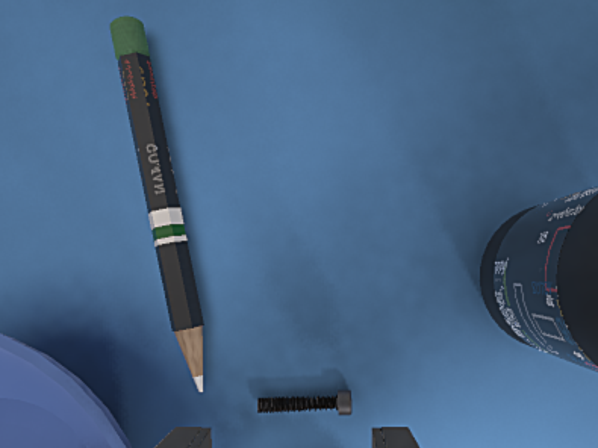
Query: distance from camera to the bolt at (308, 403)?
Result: 15.7 cm
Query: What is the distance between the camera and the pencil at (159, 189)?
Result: 16.2 cm
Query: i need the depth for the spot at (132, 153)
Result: 17.3 cm
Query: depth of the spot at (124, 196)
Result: 17.2 cm
